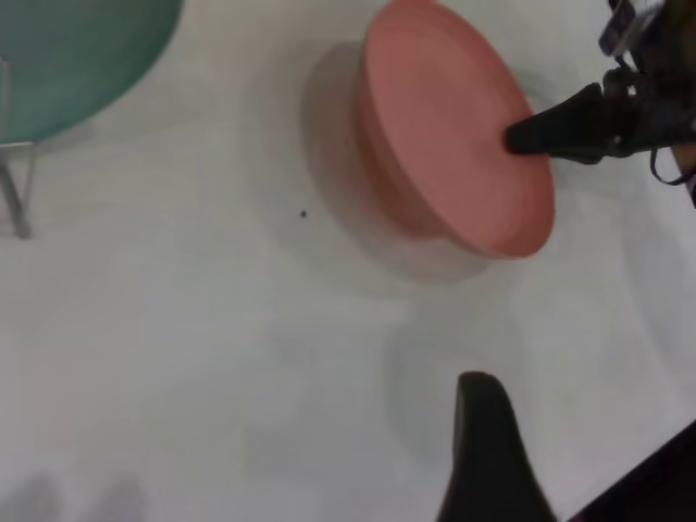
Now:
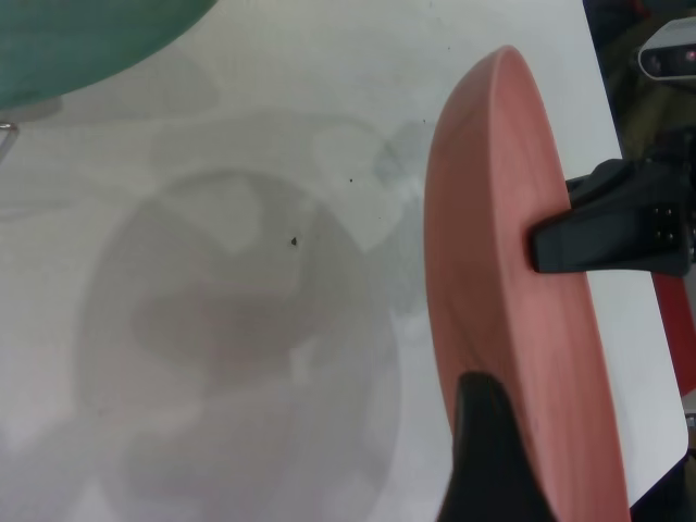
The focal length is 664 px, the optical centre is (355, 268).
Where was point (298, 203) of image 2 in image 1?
[304, 183]
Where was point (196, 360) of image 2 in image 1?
[228, 318]
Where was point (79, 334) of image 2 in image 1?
[131, 305]
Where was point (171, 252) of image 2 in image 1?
[197, 235]
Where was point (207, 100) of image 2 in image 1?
[212, 109]
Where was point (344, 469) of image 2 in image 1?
[372, 400]
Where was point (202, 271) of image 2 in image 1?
[225, 247]
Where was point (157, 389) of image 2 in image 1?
[198, 343]
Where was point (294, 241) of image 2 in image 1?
[303, 215]
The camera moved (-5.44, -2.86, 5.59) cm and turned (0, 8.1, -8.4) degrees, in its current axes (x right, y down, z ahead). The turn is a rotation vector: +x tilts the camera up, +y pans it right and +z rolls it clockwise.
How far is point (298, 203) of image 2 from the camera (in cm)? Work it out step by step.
Same point in image 1: (304, 183)
Lens distortion: small
With the camera's turn undone = (304, 183) rotated by (0, -8.1, 8.4) degrees = (222, 168)
Parallax in x = 222 − 298 = -76 px
Pixels from centre = 222 − 355 = -133 px
Depth = (focal length × move right − pixels from centre × move ahead) ÷ parallax = (664 × (-5.44) − (-133) × 5.59) ÷ (-76) = (-3612.16 − (-743.47)) ÷ (-76) = -2868.69 ÷ (-76) = 37.7 cm
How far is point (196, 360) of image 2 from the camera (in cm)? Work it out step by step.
Same point in image 1: (228, 318)
Lens distortion: small
With the camera's turn undone = (228, 318) rotated by (0, -8.1, 8.4) degrees = (121, 293)
Parallax in x = 121 − 196 = -75 px
Pixels from centre = 121 − 355 = -234 px
Depth = (focal length × move right − pixels from centre × move ahead) ÷ parallax = (664 × (-5.44) − (-234) × 5.59) ÷ (-75) = (-3612.16 − (-1308.06)) ÷ (-75) = -2304.1 ÷ (-75) = 30.7 cm
